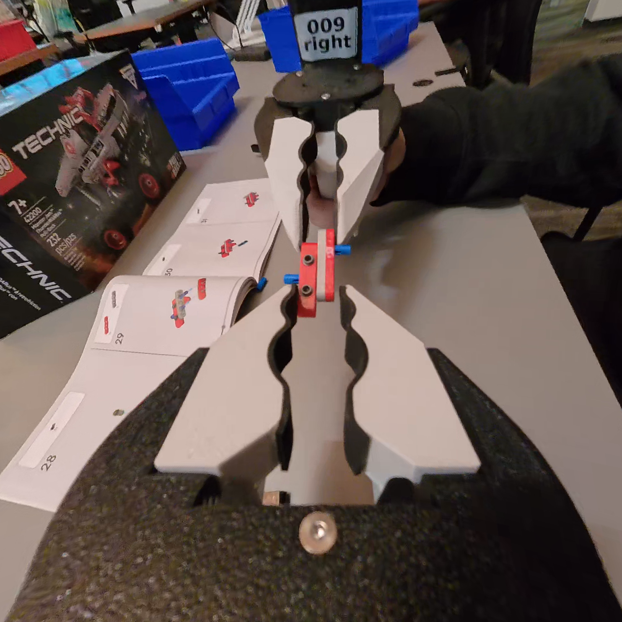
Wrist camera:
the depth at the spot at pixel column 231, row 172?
448 mm
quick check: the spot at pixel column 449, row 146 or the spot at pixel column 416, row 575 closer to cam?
the spot at pixel column 416, row 575
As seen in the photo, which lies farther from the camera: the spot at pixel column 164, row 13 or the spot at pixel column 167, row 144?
the spot at pixel column 164, row 13
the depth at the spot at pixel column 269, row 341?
98 mm
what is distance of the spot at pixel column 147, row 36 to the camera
2765 mm
